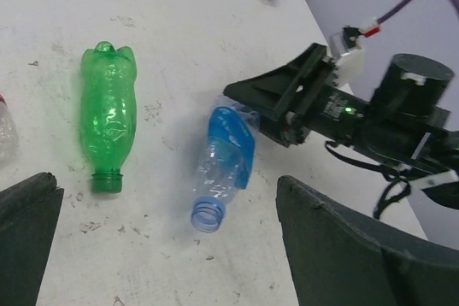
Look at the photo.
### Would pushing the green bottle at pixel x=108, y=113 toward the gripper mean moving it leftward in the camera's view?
No.

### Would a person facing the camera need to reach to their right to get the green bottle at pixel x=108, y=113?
Yes.

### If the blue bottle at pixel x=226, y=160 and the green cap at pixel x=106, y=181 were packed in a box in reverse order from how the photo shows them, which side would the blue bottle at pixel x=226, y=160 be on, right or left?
Left.

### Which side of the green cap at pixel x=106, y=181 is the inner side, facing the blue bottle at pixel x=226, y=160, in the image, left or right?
Right.

